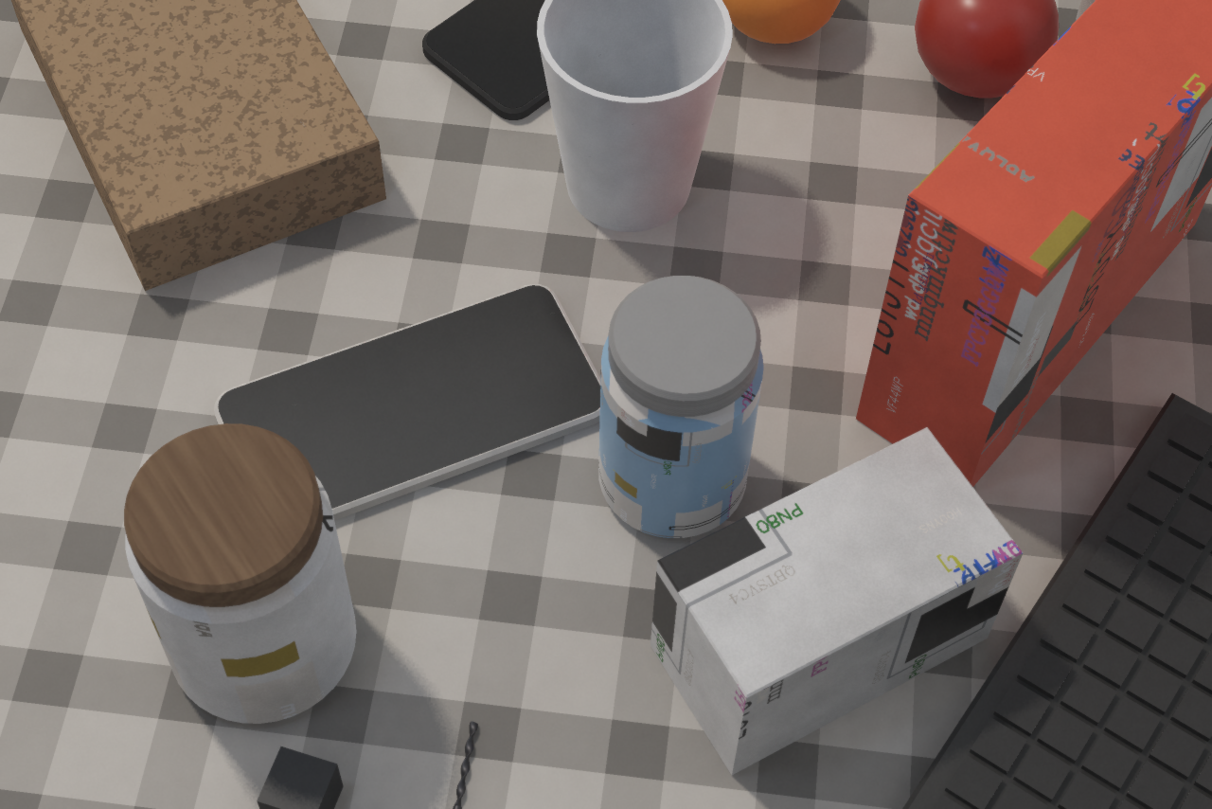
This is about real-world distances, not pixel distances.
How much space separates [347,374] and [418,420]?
0.040 meters

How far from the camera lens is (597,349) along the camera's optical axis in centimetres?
84.6

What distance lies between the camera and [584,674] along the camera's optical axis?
761 mm

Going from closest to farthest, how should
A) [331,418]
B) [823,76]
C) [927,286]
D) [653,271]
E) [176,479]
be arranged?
[176,479]
[927,286]
[331,418]
[653,271]
[823,76]

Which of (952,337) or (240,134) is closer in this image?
(952,337)

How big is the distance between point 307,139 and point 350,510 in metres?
0.174

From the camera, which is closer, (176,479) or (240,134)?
(176,479)

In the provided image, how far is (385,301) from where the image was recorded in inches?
33.77

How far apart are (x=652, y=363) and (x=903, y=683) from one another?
16.9cm

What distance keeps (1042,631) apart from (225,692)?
320mm

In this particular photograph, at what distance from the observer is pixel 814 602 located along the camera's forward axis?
2.287 ft

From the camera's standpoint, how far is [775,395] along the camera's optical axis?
0.834 m

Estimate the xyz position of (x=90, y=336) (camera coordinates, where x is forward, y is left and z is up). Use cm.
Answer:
(84.5, 22.8, 3.0)

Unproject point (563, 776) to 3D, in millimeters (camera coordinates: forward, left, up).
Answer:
(738, 16, -144)

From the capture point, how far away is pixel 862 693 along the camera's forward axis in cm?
74.3

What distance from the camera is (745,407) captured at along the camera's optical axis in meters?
0.724

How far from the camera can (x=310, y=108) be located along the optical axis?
0.862 meters
